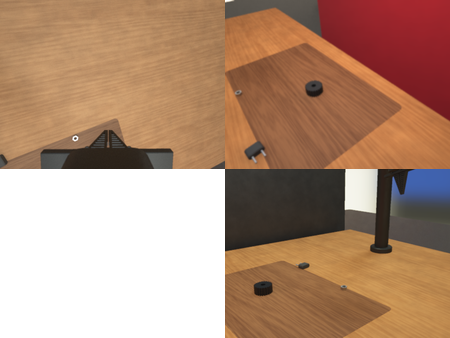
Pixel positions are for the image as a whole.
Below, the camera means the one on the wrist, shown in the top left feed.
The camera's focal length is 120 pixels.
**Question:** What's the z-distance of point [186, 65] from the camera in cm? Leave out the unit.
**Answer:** 49.2

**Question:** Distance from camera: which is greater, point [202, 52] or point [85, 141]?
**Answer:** point [202, 52]

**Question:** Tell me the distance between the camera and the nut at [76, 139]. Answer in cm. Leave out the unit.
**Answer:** 39.3

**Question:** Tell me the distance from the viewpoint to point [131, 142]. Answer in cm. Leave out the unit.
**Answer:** 45.1

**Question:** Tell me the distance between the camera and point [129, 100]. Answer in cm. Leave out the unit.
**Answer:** 43.7

